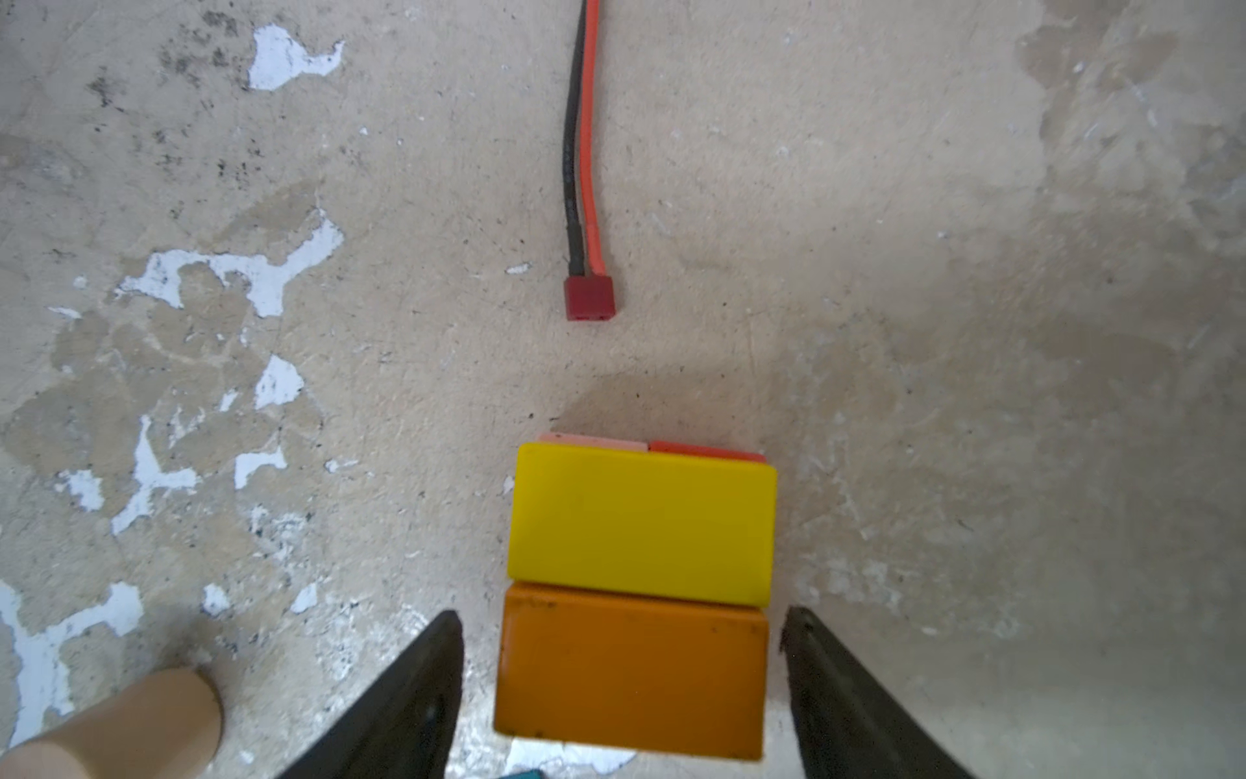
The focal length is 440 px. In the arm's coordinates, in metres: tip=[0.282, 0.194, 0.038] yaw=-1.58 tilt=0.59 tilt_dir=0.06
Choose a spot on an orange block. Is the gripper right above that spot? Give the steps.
Orange block: pixel (630, 674)
Where the gripper would land: (616, 638)
Gap right in the picture ≈ 0.003 m
Gap up in the picture ≈ -0.007 m
Picture right, in the arm's axes = (cos(yaw), sin(yaw)) = (cos(-1.58), sin(-1.58)) = (-0.009, -1.000)
Picture up, in the arm's axes = (-sin(yaw), cos(yaw)) = (1.000, -0.009)
Move = gap right · picture right + gap up · picture up = 0.003 · (-0.009, -1.000) + (-0.007) · (1.000, -0.009) = (-0.007, -0.003) m
Goal = tip + move = (0.282, 0.194) + (-0.007, -0.003) = (0.275, 0.191) m
Length of the move = √((-0.007)² + (-0.003)²) = 0.008 m
Lined up (within 0.02 m)? 0.008 < 0.02, so yes
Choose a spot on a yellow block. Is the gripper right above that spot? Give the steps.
Yellow block: pixel (641, 526)
Where the gripper would land: (616, 638)
Gap right in the picture ≈ 0.006 m
Gap up in the picture ≈ 0.022 m
Picture right, in the arm's axes = (cos(yaw), sin(yaw)) = (cos(-1.58), sin(-1.58)) = (-0.009, -1.000)
Picture up, in the arm's axes = (-sin(yaw), cos(yaw)) = (1.000, -0.009)
Move = gap right · picture right + gap up · picture up = 0.006 · (-0.009, -1.000) + 0.022 · (1.000, -0.009) = (0.022, -0.006) m
Goal = tip + move = (0.282, 0.194) + (0.022, -0.006) = (0.304, 0.188) m
Length of the move = √(0.022² + (-0.006)²) = 0.023 m
Lined up (within 0.02 m)? 0.023 ≥ 0.02, so no
